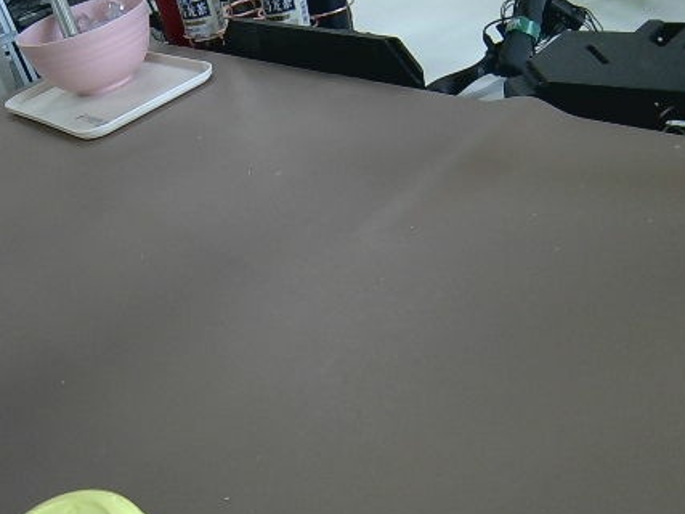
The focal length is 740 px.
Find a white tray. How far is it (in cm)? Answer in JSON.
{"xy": [164, 76], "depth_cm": 106.5}
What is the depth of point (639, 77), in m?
0.66
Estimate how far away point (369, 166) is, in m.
0.71
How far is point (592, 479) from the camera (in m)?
0.38
